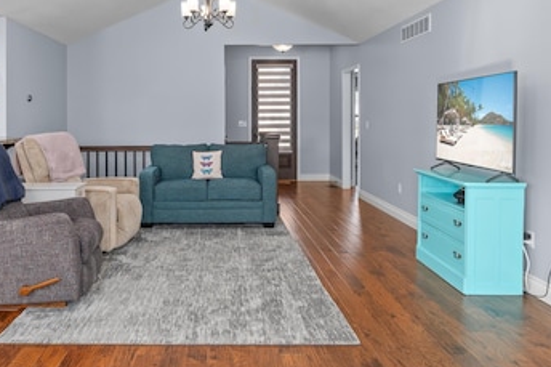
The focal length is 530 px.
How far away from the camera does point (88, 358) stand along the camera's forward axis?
2579mm

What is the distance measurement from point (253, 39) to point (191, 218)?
10.6 ft

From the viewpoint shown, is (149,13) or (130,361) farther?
(149,13)

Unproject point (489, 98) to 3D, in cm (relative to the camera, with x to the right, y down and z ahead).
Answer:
(148, -61, 388)

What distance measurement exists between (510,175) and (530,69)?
2.36 ft

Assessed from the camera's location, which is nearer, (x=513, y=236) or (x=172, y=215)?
(x=513, y=236)

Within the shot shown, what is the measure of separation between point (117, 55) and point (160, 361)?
585 centimetres

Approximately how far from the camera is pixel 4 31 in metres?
5.22

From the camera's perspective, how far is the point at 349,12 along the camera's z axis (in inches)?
251

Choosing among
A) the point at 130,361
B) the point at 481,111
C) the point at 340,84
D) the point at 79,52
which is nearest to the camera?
the point at 130,361

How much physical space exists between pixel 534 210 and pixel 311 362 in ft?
6.60

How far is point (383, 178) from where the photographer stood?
22.5ft

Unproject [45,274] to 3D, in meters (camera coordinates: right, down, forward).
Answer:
(-1.38, 0.55, 3.08)

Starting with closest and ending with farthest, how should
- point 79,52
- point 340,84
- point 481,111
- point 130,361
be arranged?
1. point 130,361
2. point 481,111
3. point 79,52
4. point 340,84

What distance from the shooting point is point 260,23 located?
7.52 metres

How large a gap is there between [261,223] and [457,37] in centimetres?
263

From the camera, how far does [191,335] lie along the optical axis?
2.88 metres

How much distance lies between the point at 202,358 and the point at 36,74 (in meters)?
4.83

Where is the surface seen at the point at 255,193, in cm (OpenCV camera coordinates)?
(-23, 9, 561)

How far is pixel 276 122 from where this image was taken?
9.65 metres

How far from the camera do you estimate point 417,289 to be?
384 cm

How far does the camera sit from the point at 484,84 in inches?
155

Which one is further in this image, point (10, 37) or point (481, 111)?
point (10, 37)
